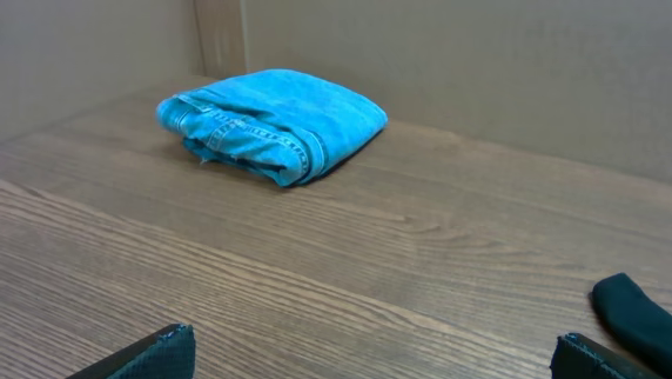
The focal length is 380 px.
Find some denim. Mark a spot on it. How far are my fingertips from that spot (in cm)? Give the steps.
Where the fingertips would meet: pixel (373, 348), depth ~ 9.5 cm
Denim: pixel (273, 121), depth ~ 42.8 cm
Ahead = object depth - fingertip depth = 42.8 - 9.5 = 33.3 cm
Right of the fingertips ~ -11.7 cm
Down from the fingertips ~ -13.6 cm
Straight-line distance = sqrt(ahead**2 + right**2 + down**2) = sqrt(33.3**2 + (-11.7)**2 + (-13.6)**2) = 37.8 cm
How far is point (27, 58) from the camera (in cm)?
45.1
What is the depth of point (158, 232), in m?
0.351
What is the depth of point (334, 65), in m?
0.612
